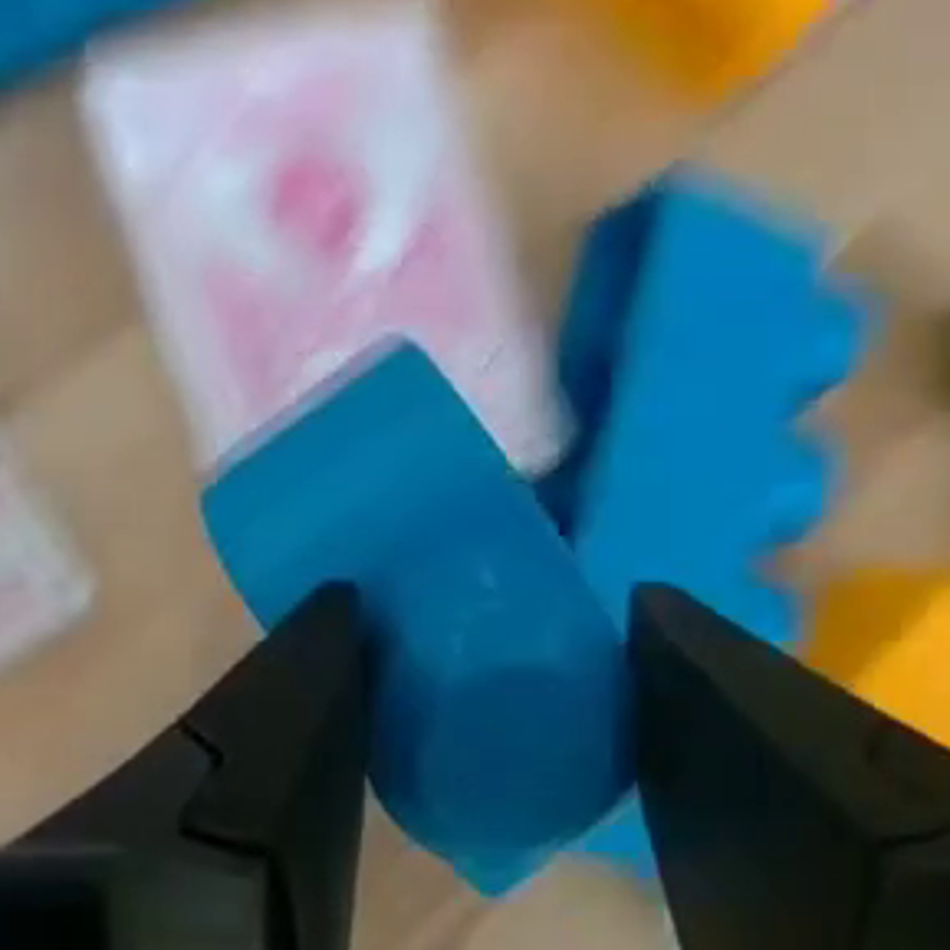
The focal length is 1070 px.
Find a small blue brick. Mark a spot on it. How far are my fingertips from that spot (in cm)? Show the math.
Where the fingertips would meet: at (506, 640), depth: about 11.0 cm
Small blue brick: at (376, 498), depth: about 10.8 cm
Ahead = object depth - fingertip depth = 10.8 - 11.0 = -0.2 cm
Right of the fingertips: about -1.3 cm
Down from the fingertips: about -1.5 cm
Straight-line distance = sqrt(ahead^2 + right^2 + down^2) = sqrt((-0.2)^2 + (-1.3)^2 + (-1.5)^2) = 2.0 cm
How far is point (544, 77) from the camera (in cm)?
23.1
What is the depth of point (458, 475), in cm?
10.7
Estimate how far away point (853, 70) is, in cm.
26.0
